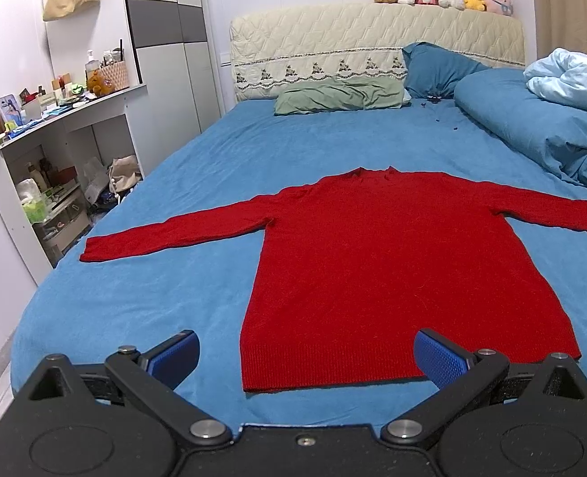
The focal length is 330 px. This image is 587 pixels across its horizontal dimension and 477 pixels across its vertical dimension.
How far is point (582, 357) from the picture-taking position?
259 mm

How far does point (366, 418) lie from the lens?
0.27 metres

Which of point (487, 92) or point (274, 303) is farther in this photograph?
point (487, 92)

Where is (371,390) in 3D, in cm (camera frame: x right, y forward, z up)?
(7.6, 29.8, -15.0)

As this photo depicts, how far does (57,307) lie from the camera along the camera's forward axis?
46.7 centimetres

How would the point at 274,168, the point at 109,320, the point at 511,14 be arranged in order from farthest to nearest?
the point at 511,14 → the point at 274,168 → the point at 109,320

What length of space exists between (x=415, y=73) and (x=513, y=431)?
189.4cm

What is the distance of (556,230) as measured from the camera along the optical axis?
1.588 feet

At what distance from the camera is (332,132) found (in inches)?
44.57

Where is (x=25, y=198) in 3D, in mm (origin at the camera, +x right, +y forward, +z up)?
(-963, 905, 162)

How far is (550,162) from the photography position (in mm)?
644

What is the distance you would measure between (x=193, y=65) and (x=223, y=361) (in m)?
1.75

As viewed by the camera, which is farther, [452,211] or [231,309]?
[452,211]

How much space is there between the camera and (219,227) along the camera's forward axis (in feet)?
2.02

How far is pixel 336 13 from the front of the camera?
5.261 ft

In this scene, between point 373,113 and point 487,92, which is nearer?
point 487,92

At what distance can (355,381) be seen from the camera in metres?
0.31

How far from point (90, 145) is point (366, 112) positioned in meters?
1.23

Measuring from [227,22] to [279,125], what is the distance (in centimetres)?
108.7

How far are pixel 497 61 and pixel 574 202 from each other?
150.4cm

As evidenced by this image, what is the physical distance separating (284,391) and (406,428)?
0.929 ft

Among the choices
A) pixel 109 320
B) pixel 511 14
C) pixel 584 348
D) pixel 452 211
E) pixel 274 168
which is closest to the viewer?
pixel 584 348

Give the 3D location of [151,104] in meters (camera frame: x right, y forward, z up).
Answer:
(-0.601, 1.234, 0.571)
